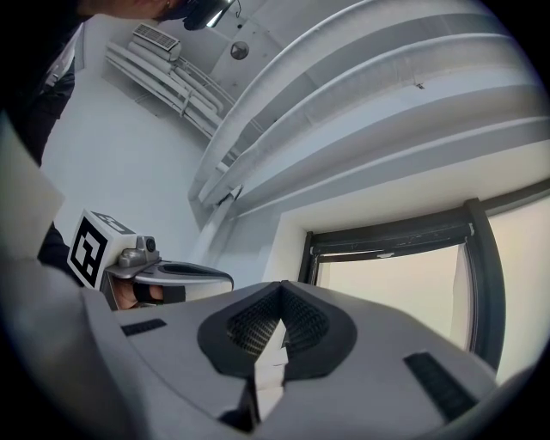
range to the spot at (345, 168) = 59.3cm
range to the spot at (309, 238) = 85.4cm
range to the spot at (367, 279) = 53.8cm
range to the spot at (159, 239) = 105.7cm
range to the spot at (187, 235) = 127.8cm
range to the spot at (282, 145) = 56.8cm
